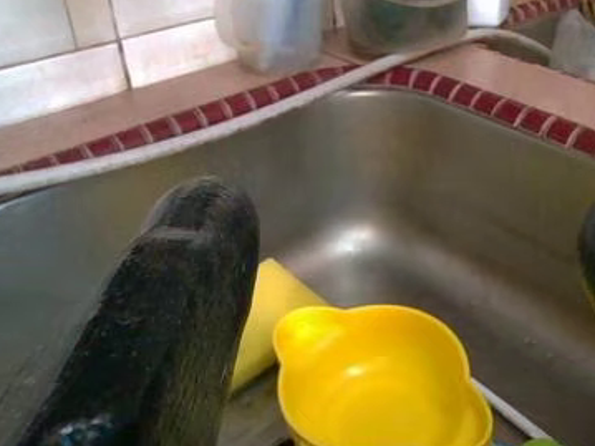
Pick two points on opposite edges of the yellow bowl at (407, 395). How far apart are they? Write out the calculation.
True span: about 10.9 cm
Endpoints: (278, 399), (479, 394)
Span in pixels = sqrt((479 - 278)^2 + (399 - 394)^2) = 201 px
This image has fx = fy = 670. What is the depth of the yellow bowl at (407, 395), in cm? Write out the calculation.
Depth = focal length * true span / span in pixels = 670 * 10.9 / 201 = 36.3 cm
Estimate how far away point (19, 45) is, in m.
0.426
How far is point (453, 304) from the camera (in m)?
0.500
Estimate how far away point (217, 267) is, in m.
0.081
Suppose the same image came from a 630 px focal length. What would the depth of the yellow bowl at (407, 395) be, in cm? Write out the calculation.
Depth = focal length * true span / span in pixels = 630 * 10.9 / 201 = 34.2 cm
